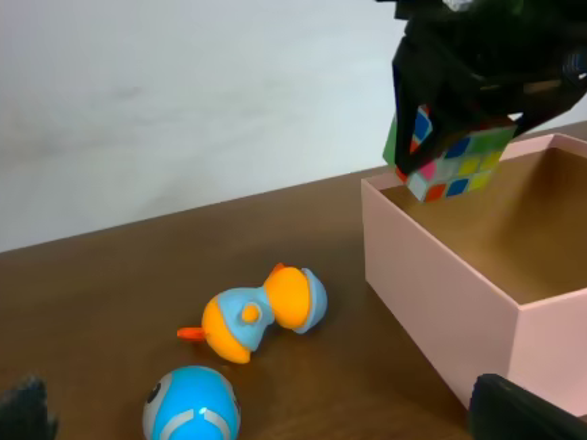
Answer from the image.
how far left-right is the orange-and-blue duck toy at (288,302) relative to the hand
Use mm.
Answer:
right by 19 millimeters
gripper to the blue ball toy at (190,408) move?? left right up down fwd back
Use mm.
Answer:
left by 42 millimeters / down by 121 millimeters / forward by 113 millimeters
What's the range from the camera to the orange-and-blue duck toy at (288,302)? Use mm.
Answer:
346 millimeters
